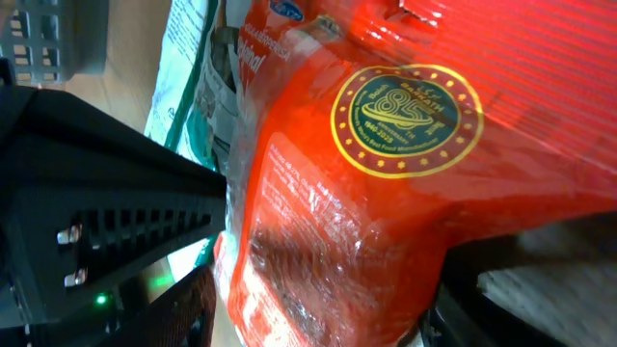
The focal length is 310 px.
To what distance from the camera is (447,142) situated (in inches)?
2.35

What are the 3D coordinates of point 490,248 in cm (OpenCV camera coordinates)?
(4.7, 1.9, 7.9)

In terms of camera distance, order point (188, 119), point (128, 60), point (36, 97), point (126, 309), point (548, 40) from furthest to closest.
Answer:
point (126, 309) > point (128, 60) > point (188, 119) > point (36, 97) > point (548, 40)

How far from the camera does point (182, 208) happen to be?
0.366 ft

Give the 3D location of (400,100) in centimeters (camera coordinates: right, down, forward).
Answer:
(2.0, -1.5, 6.5)

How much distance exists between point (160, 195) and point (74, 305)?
5.0 centimetres

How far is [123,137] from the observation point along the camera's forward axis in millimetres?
111

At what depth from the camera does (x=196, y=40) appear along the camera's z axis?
0.557 ft

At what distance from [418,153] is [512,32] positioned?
38mm

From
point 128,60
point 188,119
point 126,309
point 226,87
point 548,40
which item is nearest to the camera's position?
point 548,40

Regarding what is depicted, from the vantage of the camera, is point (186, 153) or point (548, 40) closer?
point (548, 40)

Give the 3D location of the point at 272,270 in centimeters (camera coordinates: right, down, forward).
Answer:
(-0.9, 2.8, 8.8)

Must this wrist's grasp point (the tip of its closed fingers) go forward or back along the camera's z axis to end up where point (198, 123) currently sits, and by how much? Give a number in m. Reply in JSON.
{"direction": "forward", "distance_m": 0.062}

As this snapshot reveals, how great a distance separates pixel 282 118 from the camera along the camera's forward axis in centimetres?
7.9

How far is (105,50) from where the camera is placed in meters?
0.37

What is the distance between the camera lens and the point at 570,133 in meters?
0.06

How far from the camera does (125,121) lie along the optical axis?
1.083 ft

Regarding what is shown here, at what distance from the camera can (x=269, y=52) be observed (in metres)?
0.09

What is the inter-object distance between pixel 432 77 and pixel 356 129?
0.02 meters

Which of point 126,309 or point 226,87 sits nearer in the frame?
point 226,87

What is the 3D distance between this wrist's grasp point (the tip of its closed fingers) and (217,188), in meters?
0.05

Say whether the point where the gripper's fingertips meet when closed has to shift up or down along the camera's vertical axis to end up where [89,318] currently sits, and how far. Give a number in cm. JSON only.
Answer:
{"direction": "down", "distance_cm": 12.9}

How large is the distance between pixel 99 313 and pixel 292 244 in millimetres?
384

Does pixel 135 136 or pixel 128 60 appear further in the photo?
pixel 128 60

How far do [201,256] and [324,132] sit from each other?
0.447ft

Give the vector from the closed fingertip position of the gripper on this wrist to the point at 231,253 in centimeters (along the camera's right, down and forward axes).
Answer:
(-2.7, -0.5, 1.9)

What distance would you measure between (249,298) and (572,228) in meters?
0.09
